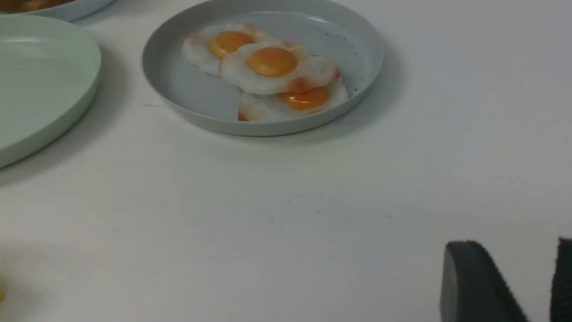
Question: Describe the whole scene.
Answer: A white tabletop holds a grey plate with three fried eggs, which may be toys, near the top. A pale green plate is partly visible on the left, with part of another dish behind it and a bit of something yellow at the lower left edge. Dark gripper fingers show at the lower right.

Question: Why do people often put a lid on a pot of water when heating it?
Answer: A lid traps heat and steam, so the water boils sooner.

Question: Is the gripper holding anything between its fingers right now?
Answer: No, nothing is visible between them.

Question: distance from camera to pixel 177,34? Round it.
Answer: Approximately 17 inches.

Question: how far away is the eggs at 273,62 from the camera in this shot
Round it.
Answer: Approximately 15 inches.

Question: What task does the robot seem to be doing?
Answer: It seems to be moving or sorting food items among plates on a table.

